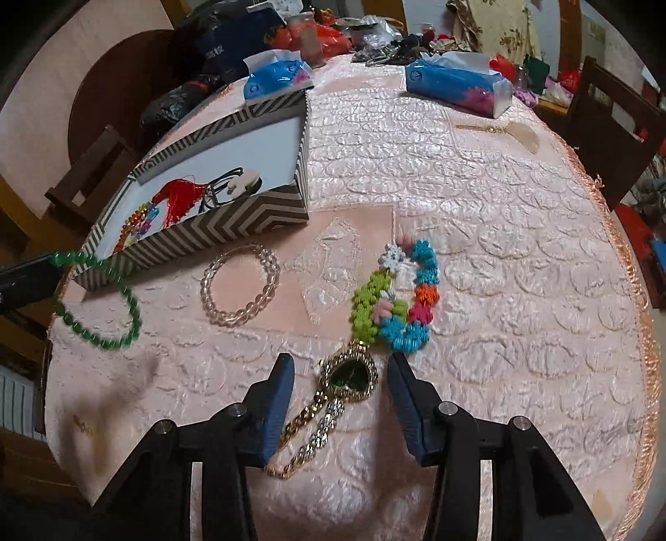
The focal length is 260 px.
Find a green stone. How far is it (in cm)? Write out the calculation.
Pixel: (350, 376)
Endpoints: (333, 370), (368, 379)
Size in pixels = √((368 − 333)² + (379 − 370)²) = 36 px
True size ≈ 1.8 cm
Depth = focal length × true size / size in pixels = 260 × 1.8 / 36 = 13.0 cm
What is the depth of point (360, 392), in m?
0.120
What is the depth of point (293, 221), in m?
0.177
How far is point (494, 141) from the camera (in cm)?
19.2
